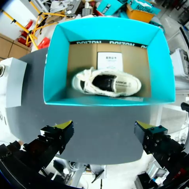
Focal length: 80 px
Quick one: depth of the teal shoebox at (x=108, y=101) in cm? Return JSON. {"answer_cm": 22.3}
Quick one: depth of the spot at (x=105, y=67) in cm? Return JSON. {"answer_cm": 34.1}
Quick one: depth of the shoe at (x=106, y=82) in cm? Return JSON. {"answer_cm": 26.4}
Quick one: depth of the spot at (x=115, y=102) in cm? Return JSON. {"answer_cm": 20.6}
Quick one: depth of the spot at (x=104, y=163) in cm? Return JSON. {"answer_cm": 35.5}
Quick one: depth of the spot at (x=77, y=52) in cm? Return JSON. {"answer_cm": 35.0}
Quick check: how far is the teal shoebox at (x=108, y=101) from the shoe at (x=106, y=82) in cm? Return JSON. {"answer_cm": 6.9}
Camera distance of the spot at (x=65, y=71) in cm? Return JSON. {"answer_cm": 33.8}
